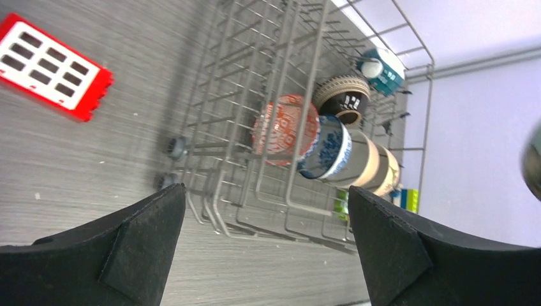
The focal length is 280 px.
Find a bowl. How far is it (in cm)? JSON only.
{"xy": [323, 162], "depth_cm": 45.9}
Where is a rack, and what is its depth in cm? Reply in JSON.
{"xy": [286, 215], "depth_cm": 52.8}
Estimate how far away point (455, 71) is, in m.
0.86
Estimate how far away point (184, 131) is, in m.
0.40
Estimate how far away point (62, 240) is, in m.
0.07
